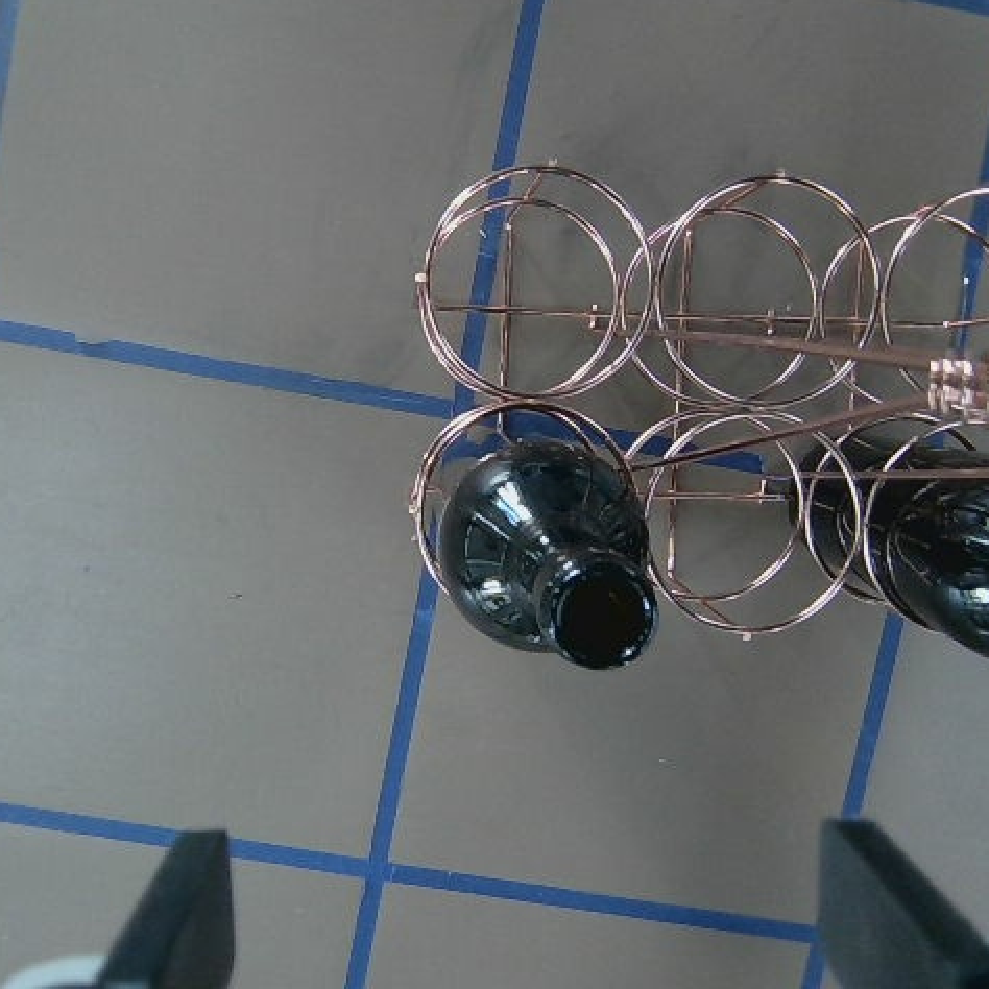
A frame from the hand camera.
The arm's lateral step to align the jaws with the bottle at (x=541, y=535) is 0.6 in to the right.
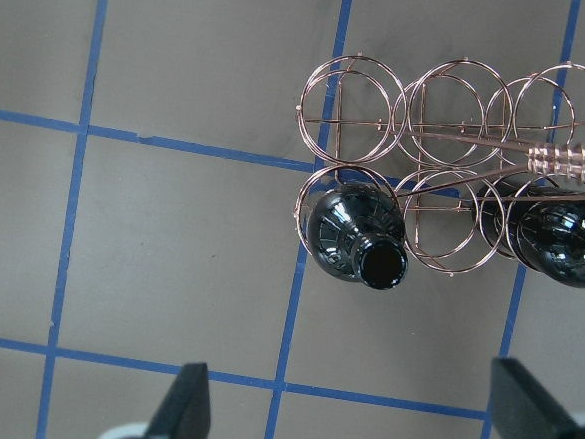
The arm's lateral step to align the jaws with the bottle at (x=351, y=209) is 0.6 in to the right.
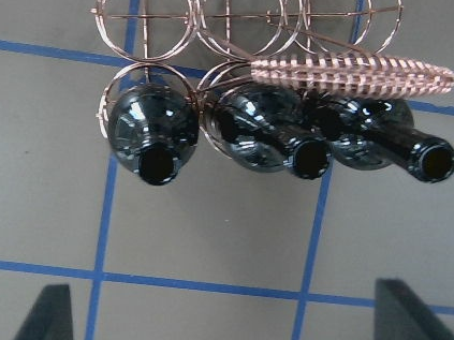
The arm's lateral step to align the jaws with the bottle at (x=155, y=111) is 1.3 in to the left.
